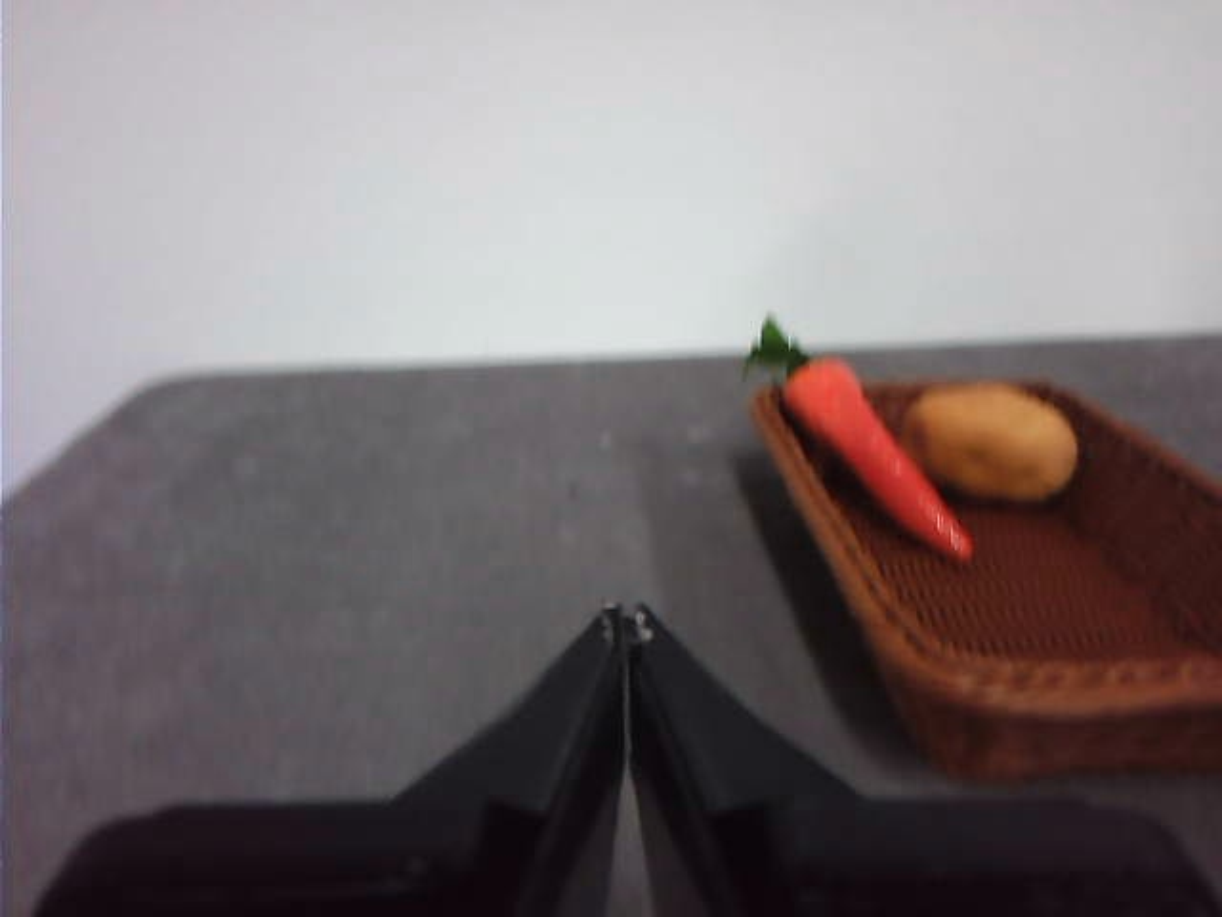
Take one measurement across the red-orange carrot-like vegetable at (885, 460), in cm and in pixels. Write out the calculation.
True span ≈ 17.0 cm
Endpoints: (760, 329), (973, 551)
Span in the image = √((973 - 760)² + (551 - 329)²) = 308 px
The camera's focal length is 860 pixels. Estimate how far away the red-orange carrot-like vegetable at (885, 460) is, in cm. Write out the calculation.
Depth = focal length · true span / span in the image = 860 · 17.0 / 308 = 47.5 cm
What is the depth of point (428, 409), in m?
0.641
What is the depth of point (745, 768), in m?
0.084
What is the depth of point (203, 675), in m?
0.358
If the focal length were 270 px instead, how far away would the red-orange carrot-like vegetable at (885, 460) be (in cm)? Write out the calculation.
Depth = focal length · true span / span in the image = 270 · 17.0 / 308 = 14.9 cm
